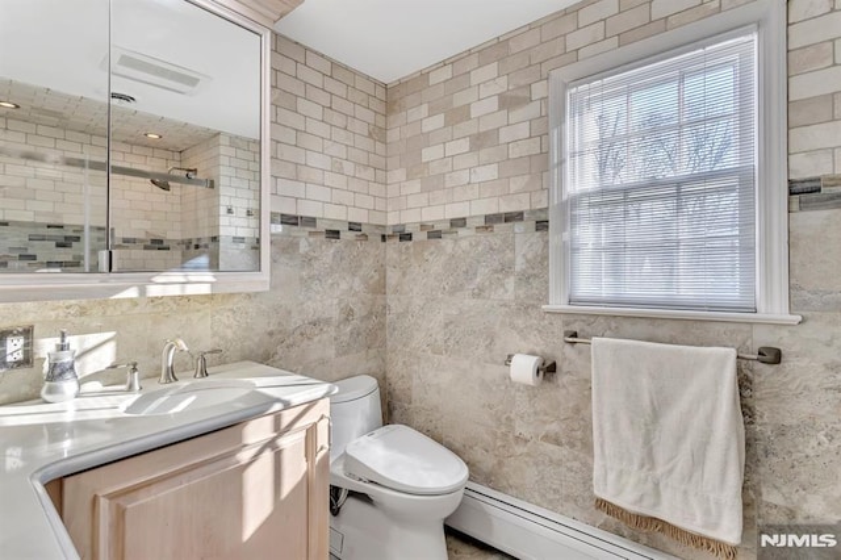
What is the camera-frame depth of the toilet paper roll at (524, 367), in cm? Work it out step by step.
Edge pixels: (509, 372), (541, 372)
True span across the view: about 14.5 cm
Span in the image = 541 - 509 = 32 px
Focal length: about 420 px
Depth = focal length * true span / span in the image = 420 * 14.5 / 32 = 190.3 cm
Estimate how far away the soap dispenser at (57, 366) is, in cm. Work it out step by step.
Edge pixels: (64, 330), (51, 403)
True span across the view: about 23.5 cm
Span in the image = sqrt((64 - 51)^2 + (403 - 330)^2) = 74 px
Depth = focal length * true span / span in the image = 420 * 23.5 / 74 = 133.4 cm
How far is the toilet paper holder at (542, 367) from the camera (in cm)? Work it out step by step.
Edge pixels: (506, 358), (557, 369)
True span across the view: about 23.3 cm
Span in the image = sqrt((557 - 506)^2 + (369 - 358)^2) = 52 px
Depth = focal length * true span / span in the image = 420 * 23.3 / 52 = 188.2 cm
